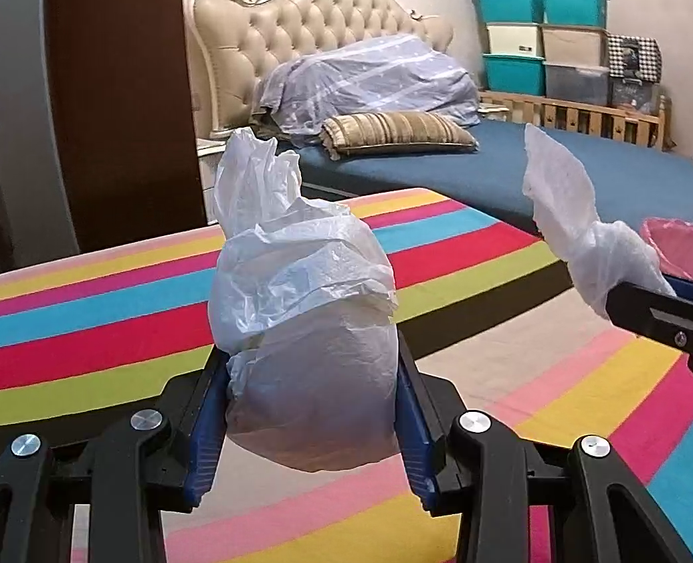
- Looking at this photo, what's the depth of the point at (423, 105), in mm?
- 1885mm
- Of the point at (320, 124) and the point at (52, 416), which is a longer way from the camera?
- the point at (320, 124)
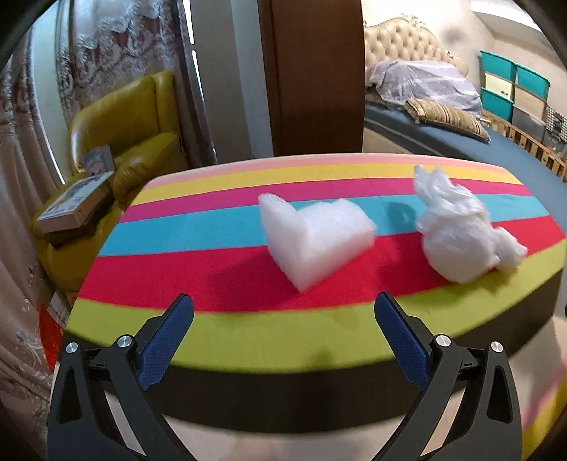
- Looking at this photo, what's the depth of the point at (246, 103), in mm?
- 1154mm
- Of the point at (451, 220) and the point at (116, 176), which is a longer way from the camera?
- the point at (116, 176)
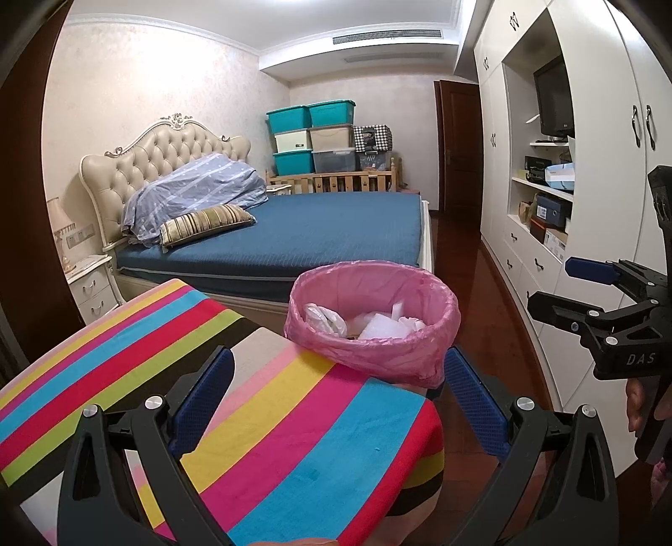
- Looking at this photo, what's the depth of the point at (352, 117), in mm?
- 2973mm
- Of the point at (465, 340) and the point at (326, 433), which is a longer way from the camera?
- the point at (465, 340)
